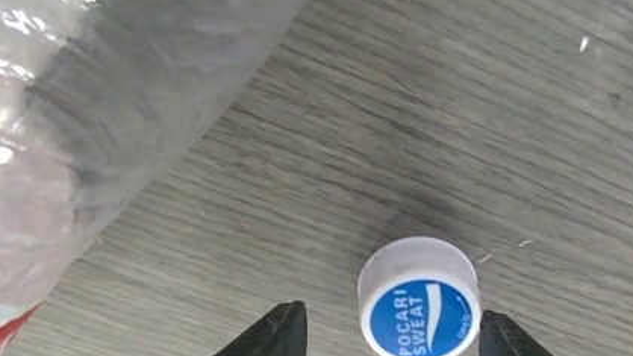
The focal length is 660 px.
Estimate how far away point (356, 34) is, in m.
0.137
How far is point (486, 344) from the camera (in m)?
0.136
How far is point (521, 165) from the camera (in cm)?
15.4
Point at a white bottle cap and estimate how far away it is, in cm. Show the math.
Position in the image: (418, 279)
Opposite edges: (359, 306), (480, 296)
Size in pixels = √((480 − 359)² + (306 − 296)²) = 121 px
Real size ≈ 2.9 cm
Depth = focal length × real size / size in pixels = 660 × 2.9 / 121 = 15.8 cm
